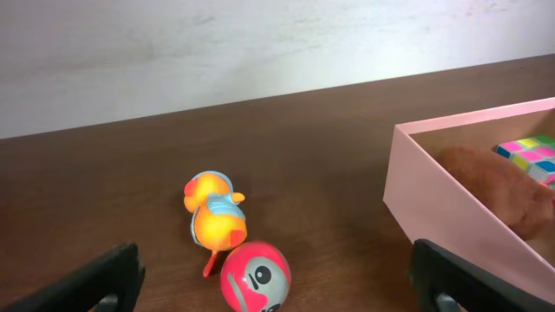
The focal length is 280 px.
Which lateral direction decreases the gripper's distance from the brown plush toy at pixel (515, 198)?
Right

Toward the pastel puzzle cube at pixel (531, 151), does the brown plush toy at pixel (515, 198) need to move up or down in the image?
Up

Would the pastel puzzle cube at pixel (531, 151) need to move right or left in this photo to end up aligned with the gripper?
Left

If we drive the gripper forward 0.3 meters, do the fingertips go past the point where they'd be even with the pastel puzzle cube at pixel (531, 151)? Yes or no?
Yes

